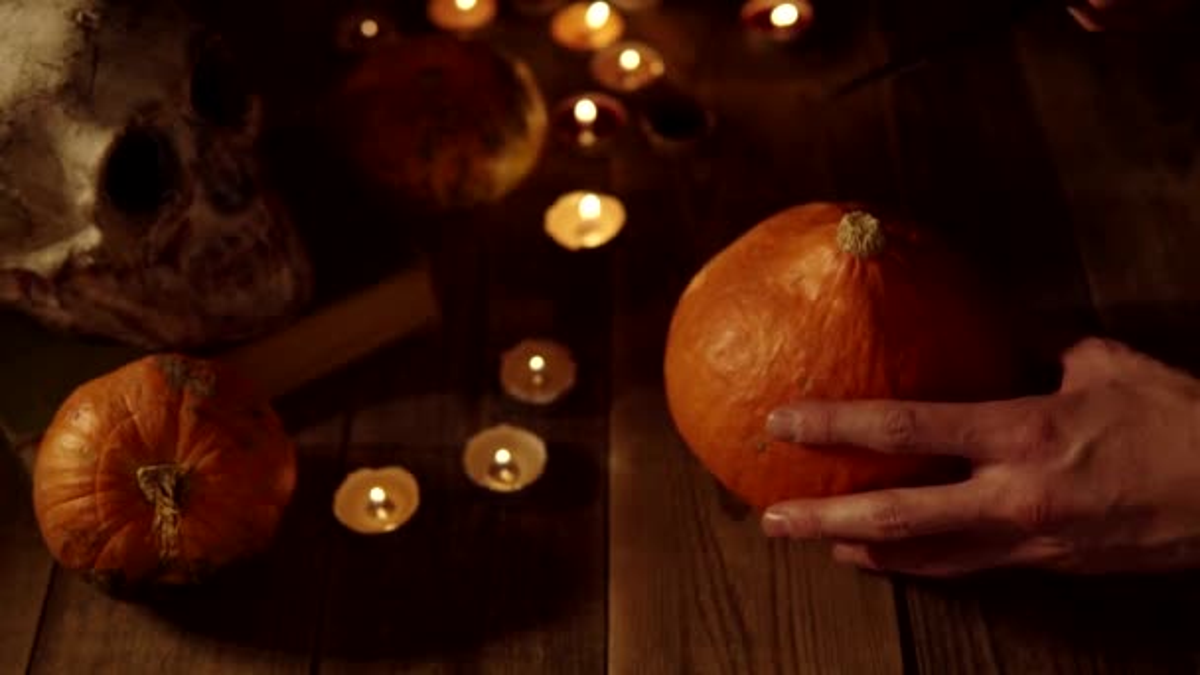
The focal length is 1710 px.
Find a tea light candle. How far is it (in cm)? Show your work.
Pixel: (375, 500)
Edge pixels: (334, 512), (419, 490)
Size in the image = sqrt((419 - 334)^2 + (512 - 490)^2) = 88 px
Physical size: about 4.0 cm
Distance = focal length * physical size / size in the image = 1710 * 4.0 / 88 = 77.7 cm
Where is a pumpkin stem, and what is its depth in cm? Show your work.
Pixel: (164, 504)
Edge pixels: (160, 464), (170, 559)
Size in the image = sqrt((170 - 160)^2 + (559 - 464)^2) = 96 px
Physical size: about 3.9 cm
Distance = focal length * physical size / size in the image = 1710 * 3.9 / 96 = 69.5 cm
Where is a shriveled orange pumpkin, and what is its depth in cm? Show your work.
Pixel: (824, 346)
Edge pixels: (670, 405), (981, 295)
Size in the image = sqrt((981 - 670)^2 + (405 - 295)^2) = 330 px
Physical size: about 13.6 cm
Distance = focal length * physical size / size in the image = 1710 * 13.6 / 330 = 70.5 cm
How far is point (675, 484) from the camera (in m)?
0.788
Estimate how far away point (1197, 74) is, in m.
0.896
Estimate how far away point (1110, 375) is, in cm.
71.8
